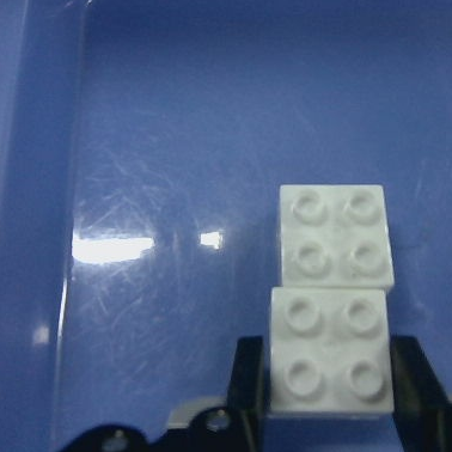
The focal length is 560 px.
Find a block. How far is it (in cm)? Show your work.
Location: (329, 336)
Endpoints: (331, 289), (331, 415)
Size in the image = 415 - 289 = 126 px
Actual size ~ 3.1 cm
Distance from the camera = focal length * actual size / size in the image = 560 * 3.1 / 126 = 13.8 cm
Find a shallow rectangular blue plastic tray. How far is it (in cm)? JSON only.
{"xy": [196, 49], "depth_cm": 22.0}
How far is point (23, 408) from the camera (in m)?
0.148
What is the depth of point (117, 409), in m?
0.156
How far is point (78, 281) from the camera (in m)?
0.173
